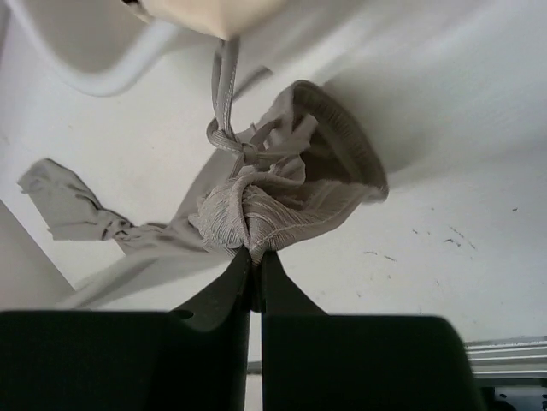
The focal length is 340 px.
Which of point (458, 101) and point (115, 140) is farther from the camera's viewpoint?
point (115, 140)

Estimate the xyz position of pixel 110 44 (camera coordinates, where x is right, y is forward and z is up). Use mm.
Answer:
(-138, 288, 145)

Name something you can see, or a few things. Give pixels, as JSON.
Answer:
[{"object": "gathered waistband", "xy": [282, 200]}]

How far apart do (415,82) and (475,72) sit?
0.044 meters

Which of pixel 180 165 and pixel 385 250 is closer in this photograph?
pixel 385 250

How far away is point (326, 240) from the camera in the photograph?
408 mm

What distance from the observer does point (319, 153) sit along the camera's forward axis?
1.051 feet

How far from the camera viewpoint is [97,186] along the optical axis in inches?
24.25

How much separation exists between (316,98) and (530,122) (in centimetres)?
17.2

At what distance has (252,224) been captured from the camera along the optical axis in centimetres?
14.0

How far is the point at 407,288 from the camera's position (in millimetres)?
382

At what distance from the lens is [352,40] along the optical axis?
0.291 metres

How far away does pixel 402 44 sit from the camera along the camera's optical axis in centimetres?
27.3

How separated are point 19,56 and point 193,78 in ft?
1.198

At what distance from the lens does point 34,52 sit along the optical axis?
520 mm

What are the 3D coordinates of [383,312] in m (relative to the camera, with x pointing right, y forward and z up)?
(0.142, 0.417, -0.127)

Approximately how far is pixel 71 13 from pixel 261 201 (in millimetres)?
282
